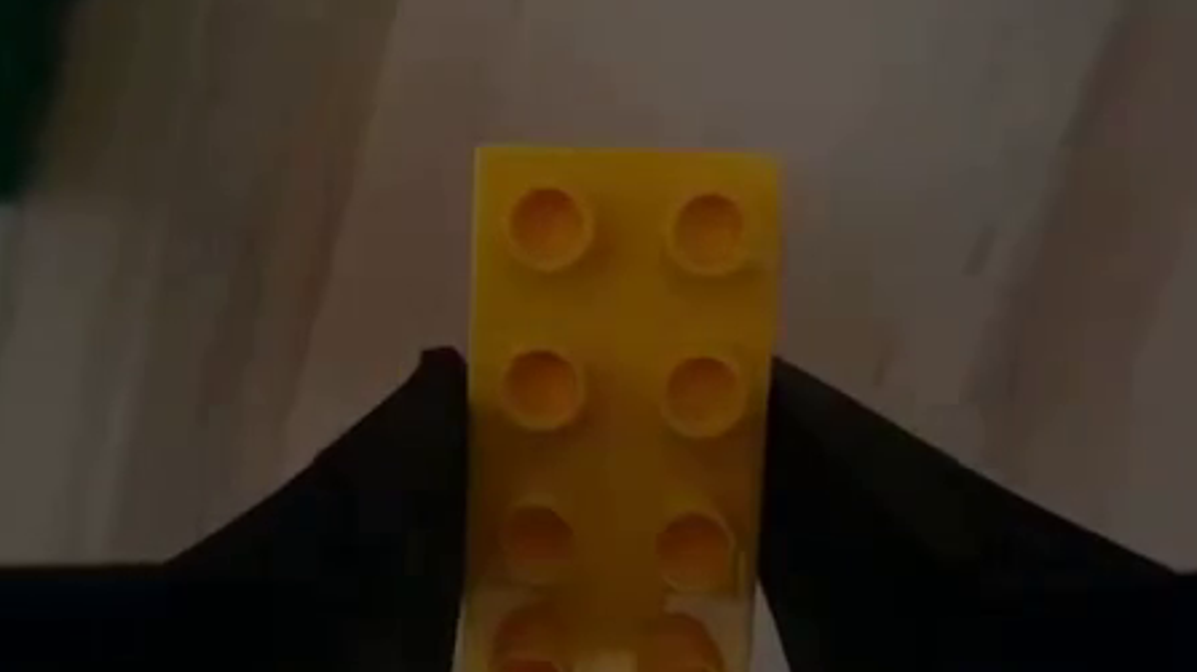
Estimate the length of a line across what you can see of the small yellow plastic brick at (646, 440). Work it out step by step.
Physical size ≈ 2.9 cm
Opposite edges: (472, 434), (761, 444)
Apparent size = sqrt((761 - 472)^2 + (444 - 434)^2) = 289 px
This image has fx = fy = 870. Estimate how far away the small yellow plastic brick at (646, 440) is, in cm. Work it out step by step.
Distance from the camera = focal length * physical size / apparent size = 870 * 2.9 / 289 = 8.7 cm
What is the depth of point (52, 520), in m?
0.145
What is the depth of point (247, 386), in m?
0.142
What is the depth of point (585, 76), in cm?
13.6
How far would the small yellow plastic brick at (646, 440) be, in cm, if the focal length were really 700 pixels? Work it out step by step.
Distance from the camera = focal length * physical size / apparent size = 700 * 2.9 / 289 = 7.0 cm
